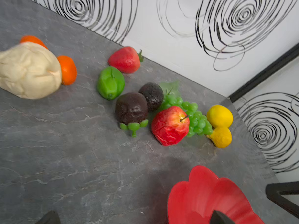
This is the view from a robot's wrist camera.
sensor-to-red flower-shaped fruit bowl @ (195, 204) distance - 11.0 inches
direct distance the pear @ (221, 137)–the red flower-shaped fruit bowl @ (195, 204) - 8.8 inches
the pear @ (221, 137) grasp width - 2.0 inches
